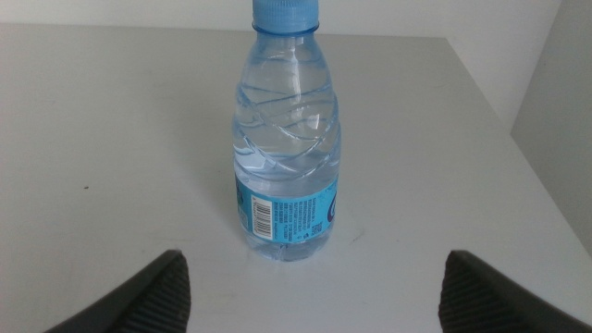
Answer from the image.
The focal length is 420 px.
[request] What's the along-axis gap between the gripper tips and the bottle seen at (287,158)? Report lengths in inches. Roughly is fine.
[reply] 5 inches
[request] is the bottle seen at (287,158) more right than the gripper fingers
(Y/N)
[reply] N
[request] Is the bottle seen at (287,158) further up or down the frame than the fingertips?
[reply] up
